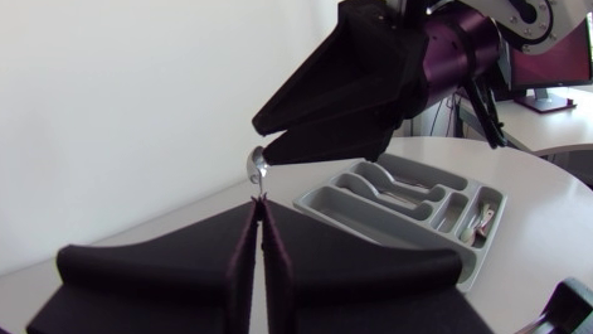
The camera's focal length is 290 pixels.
Operator: Estimate how far from the lens point 344,211 is.
Robot: 56.5 cm.
Operator: please estimate depth for point 18,124
Robot: Maybe 37.6 cm.
Operator: From the camera's point of view, which is nearer: point 422,159 or point 213,224?
Robot: I'd say point 213,224.
Operator: How far from the camera would you say point 168,286 is?
Robot: Roughly 3.8 cm.
